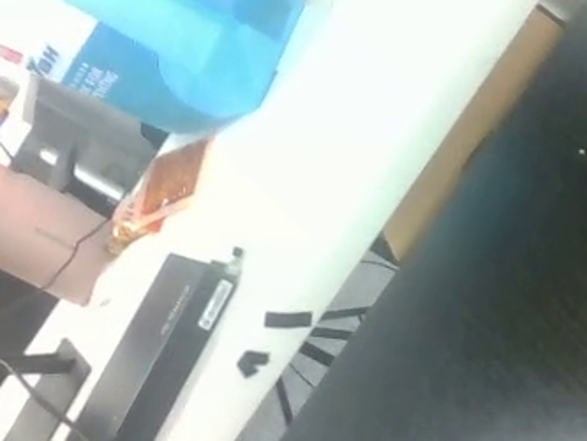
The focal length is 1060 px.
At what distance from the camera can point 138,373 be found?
581mm

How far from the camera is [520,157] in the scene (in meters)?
0.415

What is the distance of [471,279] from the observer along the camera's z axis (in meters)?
0.402

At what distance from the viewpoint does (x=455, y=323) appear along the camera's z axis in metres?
0.395

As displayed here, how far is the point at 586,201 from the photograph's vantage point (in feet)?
1.194

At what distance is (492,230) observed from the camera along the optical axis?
1.333 ft

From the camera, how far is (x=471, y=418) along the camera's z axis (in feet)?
1.173
